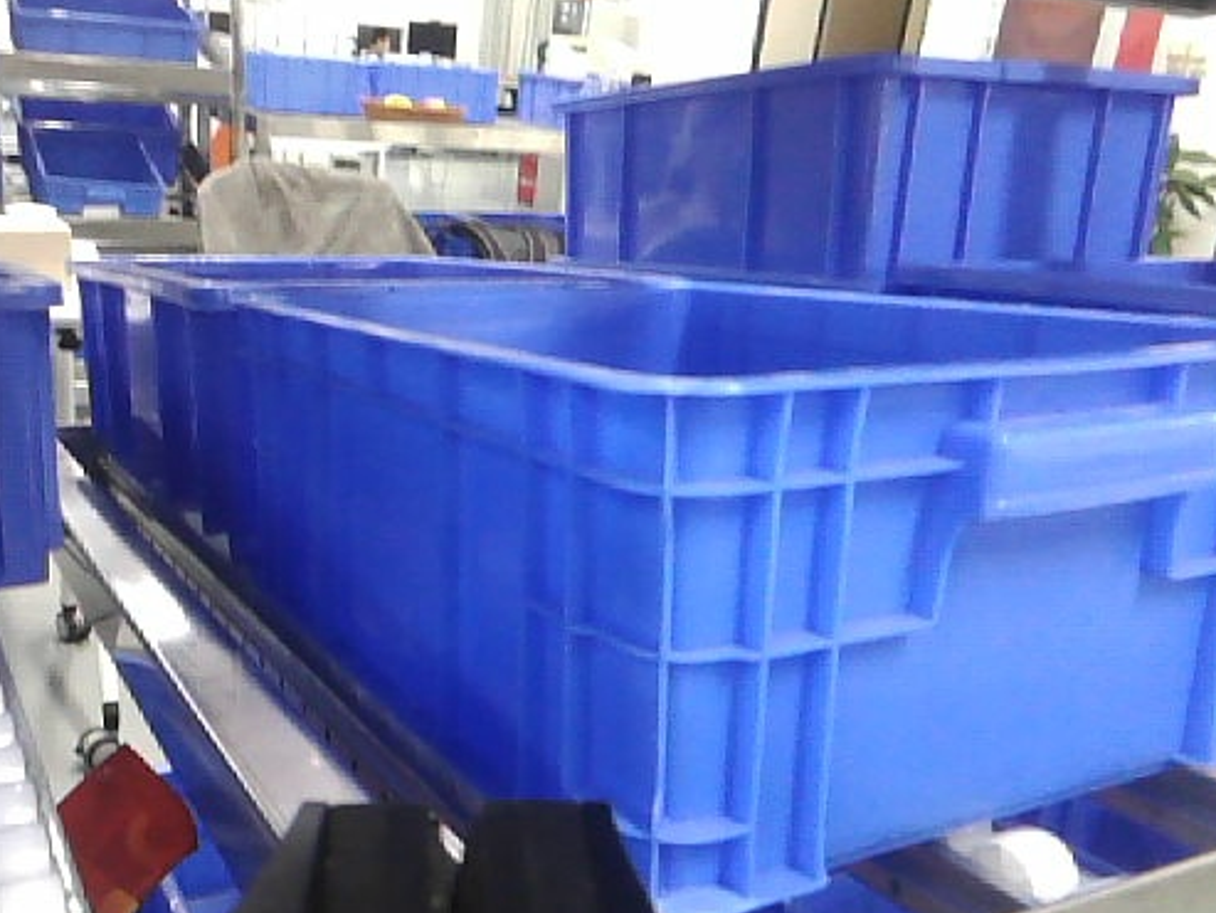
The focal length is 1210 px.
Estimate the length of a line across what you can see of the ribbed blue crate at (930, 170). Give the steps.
Actual size ≈ 52.9 cm
Opposite edges: (568, 170), (1160, 170)
Size in the image = 1160 - 568 = 592 px
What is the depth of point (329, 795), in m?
0.43
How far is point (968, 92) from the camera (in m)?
0.93
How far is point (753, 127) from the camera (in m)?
1.03
